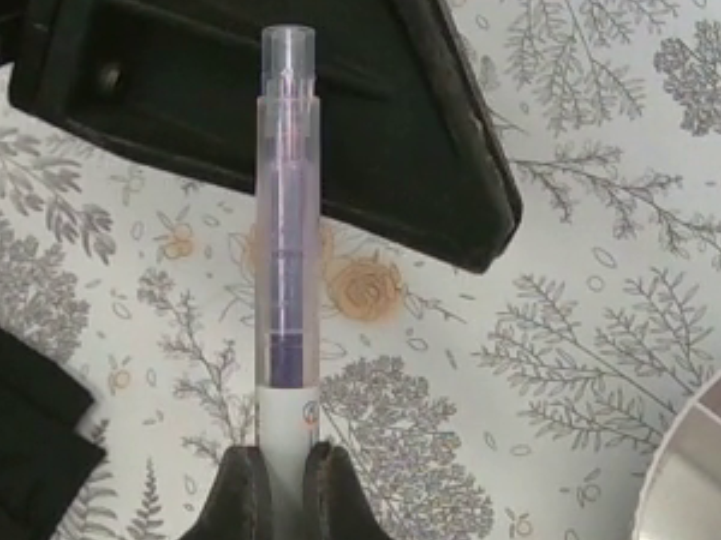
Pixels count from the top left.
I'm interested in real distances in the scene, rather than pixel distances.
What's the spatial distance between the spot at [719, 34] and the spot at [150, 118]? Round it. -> 12 inches
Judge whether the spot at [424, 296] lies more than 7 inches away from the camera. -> yes
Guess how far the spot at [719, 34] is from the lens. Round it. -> 16 inches
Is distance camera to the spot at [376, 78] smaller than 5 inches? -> no
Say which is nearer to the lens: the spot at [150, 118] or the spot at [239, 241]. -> the spot at [150, 118]
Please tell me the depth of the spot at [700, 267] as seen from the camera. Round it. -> 15 inches
